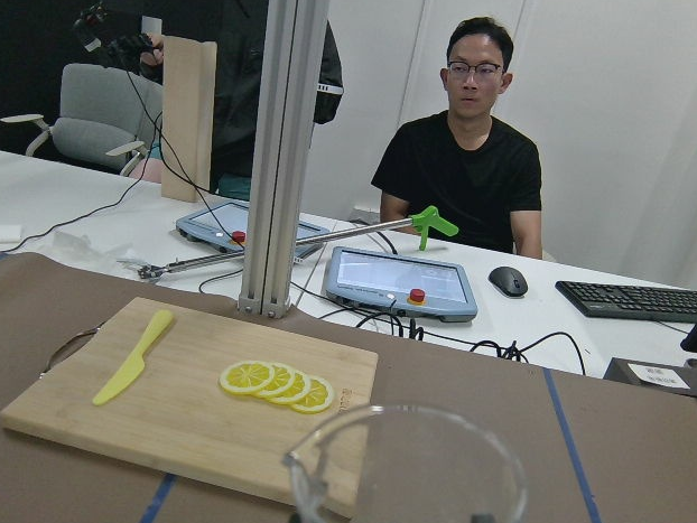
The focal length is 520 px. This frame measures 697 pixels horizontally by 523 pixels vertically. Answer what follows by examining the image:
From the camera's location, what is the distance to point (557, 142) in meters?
2.46

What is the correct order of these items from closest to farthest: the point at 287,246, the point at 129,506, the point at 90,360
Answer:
the point at 129,506 → the point at 90,360 → the point at 287,246

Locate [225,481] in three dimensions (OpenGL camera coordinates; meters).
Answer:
(-0.108, -0.194, -0.458)

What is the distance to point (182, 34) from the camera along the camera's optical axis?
1.20m

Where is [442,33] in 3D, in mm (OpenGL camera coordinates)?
(418, 1021, -2308)

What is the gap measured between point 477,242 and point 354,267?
677 millimetres

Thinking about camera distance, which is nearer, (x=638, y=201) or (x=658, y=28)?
(x=658, y=28)

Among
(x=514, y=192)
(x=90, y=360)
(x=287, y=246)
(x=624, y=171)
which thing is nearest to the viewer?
(x=90, y=360)

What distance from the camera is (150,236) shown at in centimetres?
113.5

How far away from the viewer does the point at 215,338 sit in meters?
0.63

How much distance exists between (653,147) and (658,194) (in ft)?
0.74

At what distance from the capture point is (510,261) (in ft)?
4.41

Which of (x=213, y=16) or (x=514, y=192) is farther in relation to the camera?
(x=514, y=192)

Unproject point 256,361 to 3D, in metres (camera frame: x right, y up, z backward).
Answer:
(-0.106, -0.114, -0.594)

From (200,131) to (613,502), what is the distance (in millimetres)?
1158

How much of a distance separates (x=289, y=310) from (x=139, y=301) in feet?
0.65

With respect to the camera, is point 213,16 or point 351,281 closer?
point 351,281

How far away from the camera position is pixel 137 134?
7.685 feet

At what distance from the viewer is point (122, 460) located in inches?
18.50

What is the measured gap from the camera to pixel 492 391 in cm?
65.4

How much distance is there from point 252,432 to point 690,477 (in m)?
0.48

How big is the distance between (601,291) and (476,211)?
48.6 cm

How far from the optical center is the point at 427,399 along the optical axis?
0.61 meters
